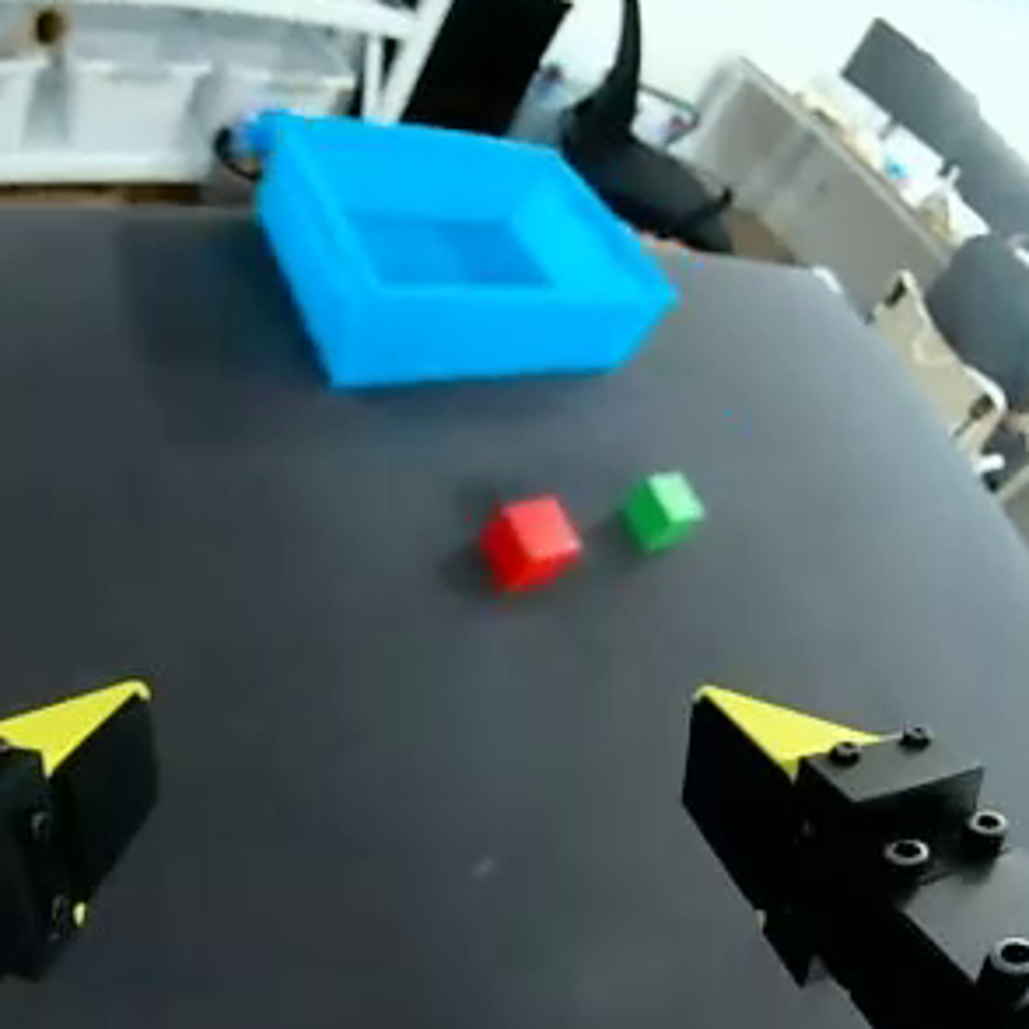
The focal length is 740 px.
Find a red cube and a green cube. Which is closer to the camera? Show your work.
Red cube: pixel (533, 547), depth: about 32.8 cm
Green cube: pixel (663, 512), depth: about 38.4 cm
Comparison: 32.8 < 38.4
Closer: red cube
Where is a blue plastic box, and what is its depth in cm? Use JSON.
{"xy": [446, 253], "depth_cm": 50.6}
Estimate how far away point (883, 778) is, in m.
0.063
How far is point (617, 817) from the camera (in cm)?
28.3
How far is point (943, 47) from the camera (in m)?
2.348
